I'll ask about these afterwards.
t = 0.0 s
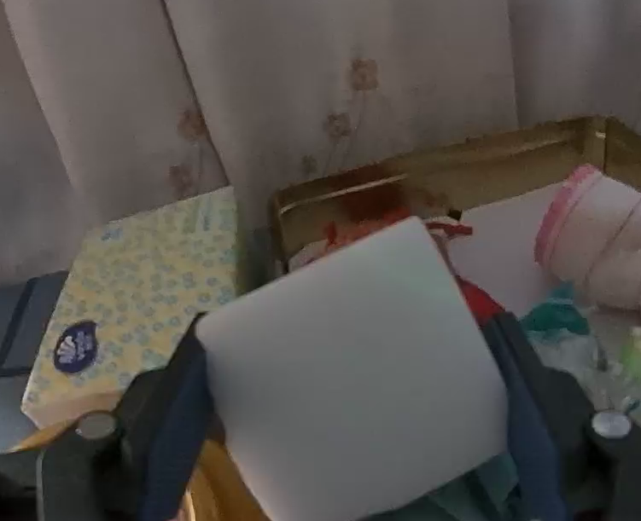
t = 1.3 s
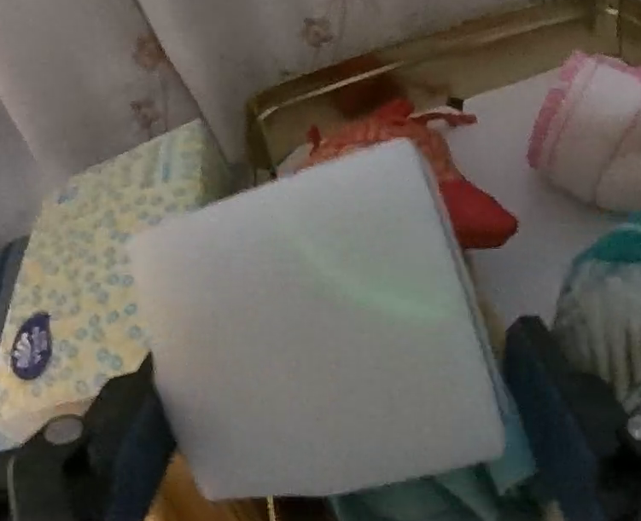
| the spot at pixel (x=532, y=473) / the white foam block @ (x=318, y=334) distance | 5.3 centimeters |
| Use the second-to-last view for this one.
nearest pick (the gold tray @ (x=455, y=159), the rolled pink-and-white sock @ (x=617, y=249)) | the rolled pink-and-white sock |
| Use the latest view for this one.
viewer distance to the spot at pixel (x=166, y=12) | 21.8 centimeters |
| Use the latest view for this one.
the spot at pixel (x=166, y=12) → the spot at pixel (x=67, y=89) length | 6.6 centimeters |
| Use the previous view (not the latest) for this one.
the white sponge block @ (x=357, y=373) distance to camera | 9.9 centimeters |
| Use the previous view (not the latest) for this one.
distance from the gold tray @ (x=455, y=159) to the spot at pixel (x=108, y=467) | 24.1 centimeters |
